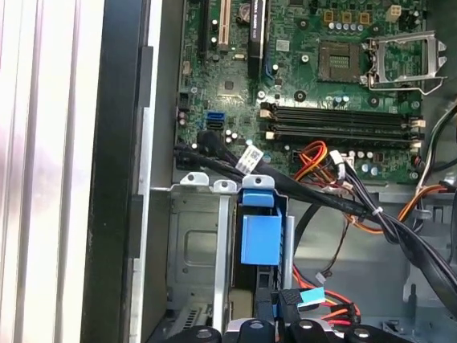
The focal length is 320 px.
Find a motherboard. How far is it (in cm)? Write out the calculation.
Position in the image: (279, 58)
Edges: (180, 79), (407, 84)
Apparent size = √((407 − 180)² + (84 − 79)²) = 227 px
Actual size ≈ 22.4 cm
Depth = focal length × actual size ÷ apparent size = 320 × 22.4 ÷ 227 = 31.6 cm
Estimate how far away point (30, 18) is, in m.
0.33
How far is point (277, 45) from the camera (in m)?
0.32
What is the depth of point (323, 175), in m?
0.26
